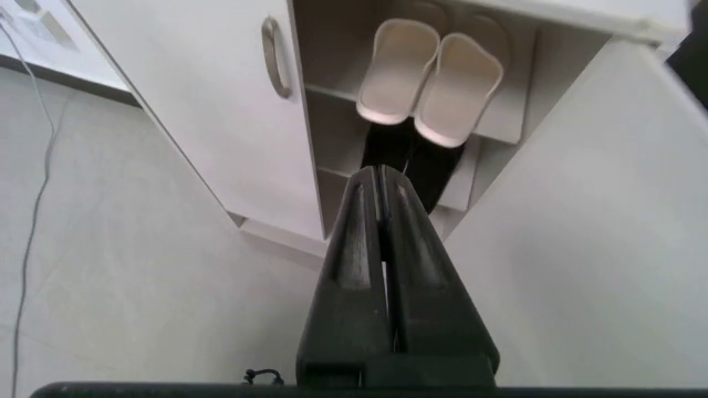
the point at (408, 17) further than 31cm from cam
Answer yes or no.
yes
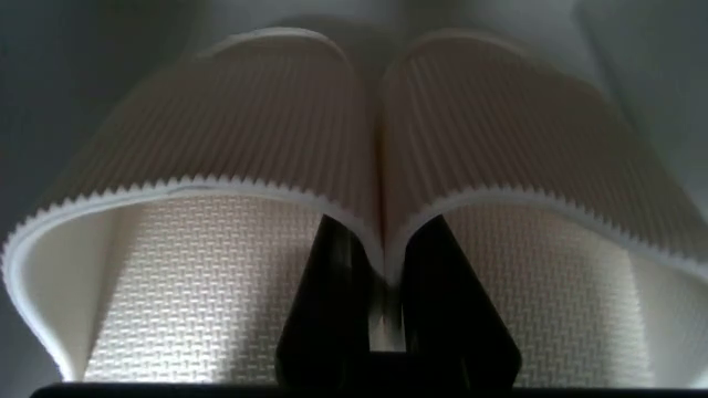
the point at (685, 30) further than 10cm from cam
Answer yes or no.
yes
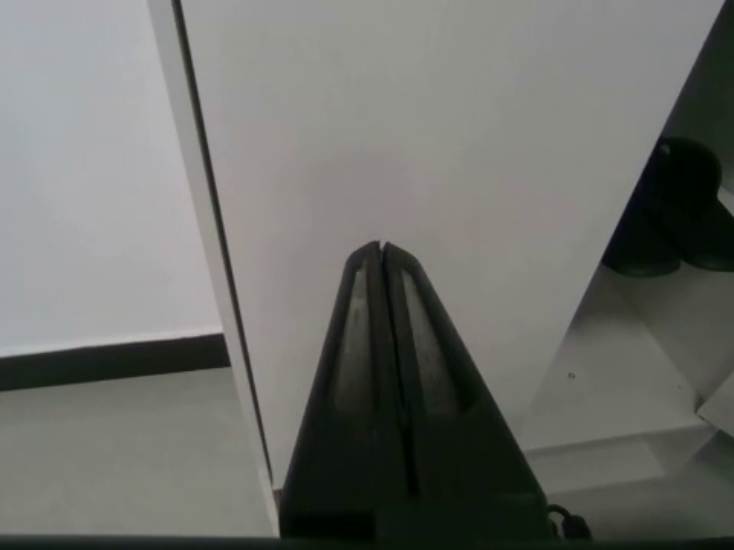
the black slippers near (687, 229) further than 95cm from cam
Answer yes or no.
no
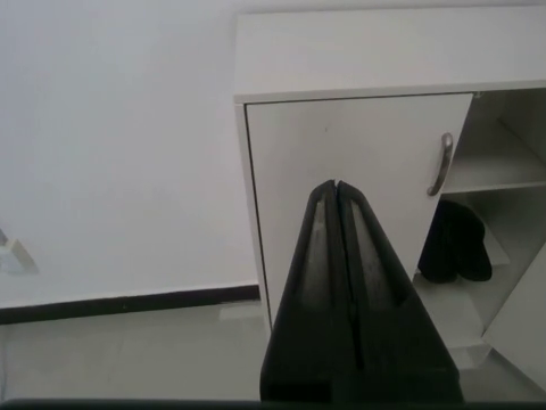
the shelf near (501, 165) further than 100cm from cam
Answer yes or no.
no
